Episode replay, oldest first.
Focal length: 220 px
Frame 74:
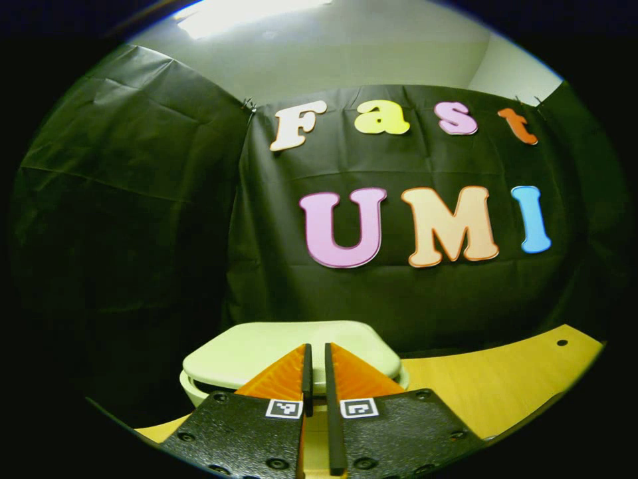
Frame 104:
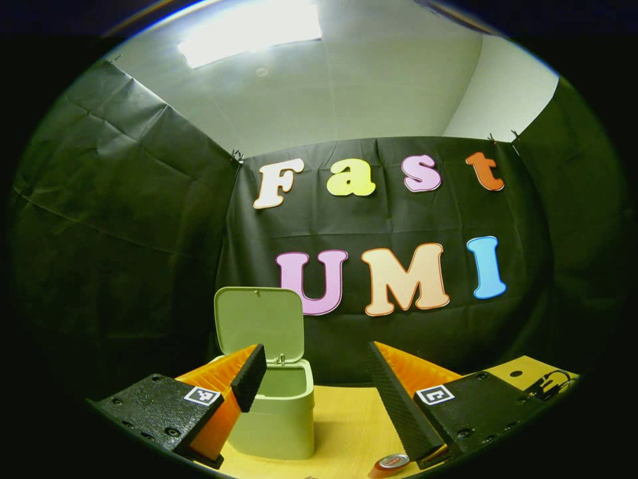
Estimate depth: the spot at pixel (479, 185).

0.734 m

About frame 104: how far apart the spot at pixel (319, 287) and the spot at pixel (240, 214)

0.579 m

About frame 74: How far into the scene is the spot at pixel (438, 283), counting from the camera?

0.602 m

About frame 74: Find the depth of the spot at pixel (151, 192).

0.457 m

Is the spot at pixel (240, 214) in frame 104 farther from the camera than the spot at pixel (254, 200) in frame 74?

yes

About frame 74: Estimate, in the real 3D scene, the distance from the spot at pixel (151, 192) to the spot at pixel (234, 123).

0.590 m

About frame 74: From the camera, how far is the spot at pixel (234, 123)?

0.800 m

